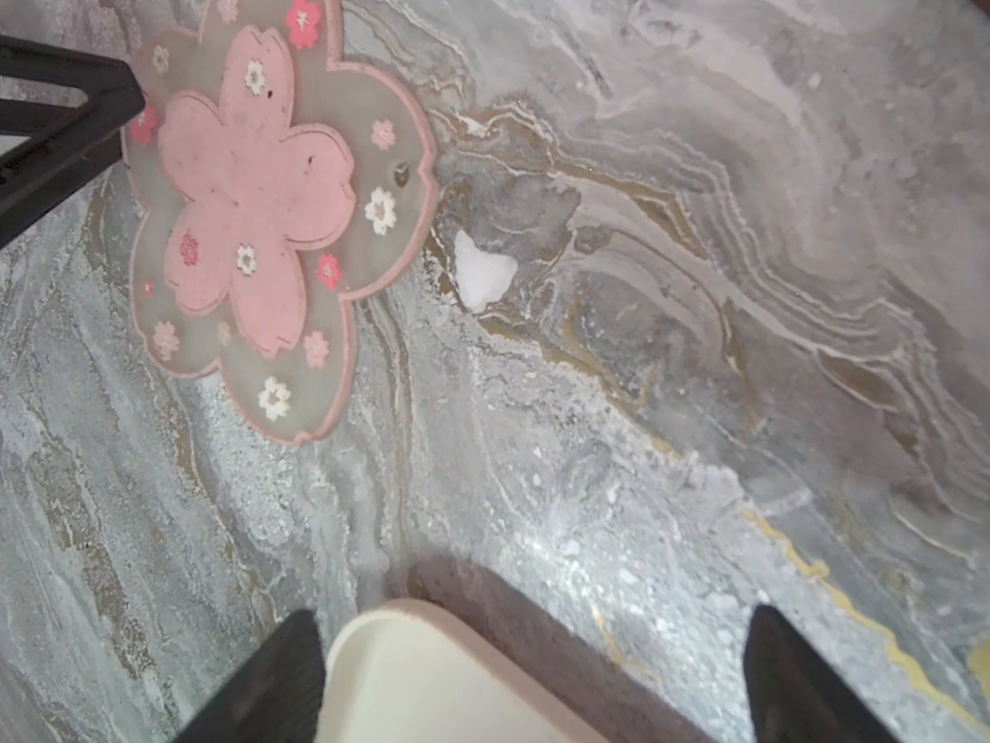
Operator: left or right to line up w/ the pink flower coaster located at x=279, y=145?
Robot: Left
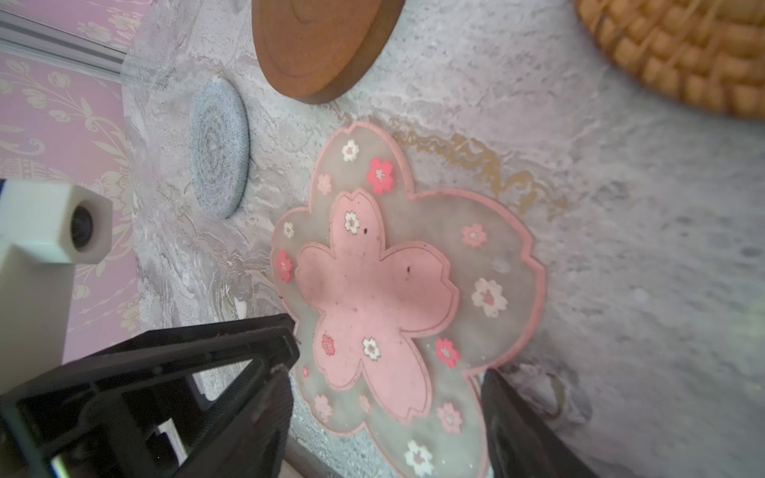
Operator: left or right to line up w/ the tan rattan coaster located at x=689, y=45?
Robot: Right
